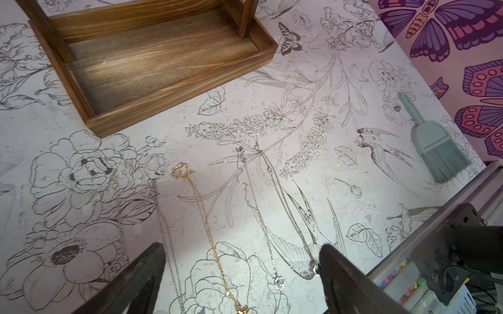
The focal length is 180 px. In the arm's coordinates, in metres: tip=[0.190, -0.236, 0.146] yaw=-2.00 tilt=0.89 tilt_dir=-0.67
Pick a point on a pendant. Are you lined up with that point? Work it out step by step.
Pendant: at (278, 280)
Spot straight below the gripper: (213, 240)
Gap right in the picture: about 0.086 m
Gap up in the picture: about -0.045 m
Picture right, in the arm's axes = (cos(yaw), sin(yaw)) = (cos(-2.00), sin(-2.00)) = (-0.416, -0.909)
Picture up, in the arm's axes = (-sin(yaw), cos(yaw)) = (0.909, -0.416)
Move = gap right * picture right + gap up * picture up = 0.086 * (-0.416, -0.909) + (-0.045) * (0.909, -0.416) = (-0.077, -0.059) m
New position = tip + move = (0.190, -0.236) + (-0.077, -0.059) = (0.113, -0.295) m
Length of the move = sqrt((-0.077)^2 + (-0.059)^2) = 0.097 m
Lined up (within 0.02 m)? 0.097 >= 0.02, so no
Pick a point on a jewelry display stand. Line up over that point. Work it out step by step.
Jewelry display stand: at (137, 56)
Spot straight below the gripper: (213, 240)
Gap right in the picture: about -0.130 m
Gap up in the picture: about 0.243 m
Picture right, in the arm's axes = (cos(yaw), sin(yaw)) = (cos(-2.00), sin(-2.00)) = (-0.416, -0.909)
Picture up, in the arm's axes = (-sin(yaw), cos(yaw)) = (0.909, -0.416)
Move = gap right * picture right + gap up * picture up = -0.130 * (-0.416, -0.909) + 0.243 * (0.909, -0.416) = (0.275, 0.017) m
New position = tip + move = (0.190, -0.236) + (0.275, 0.017) = (0.465, -0.219) m
Length of the move = sqrt(0.275^2 + 0.017^2) = 0.276 m
Lined up before moving (within 0.02 m)? 0.276 >= 0.02, so no
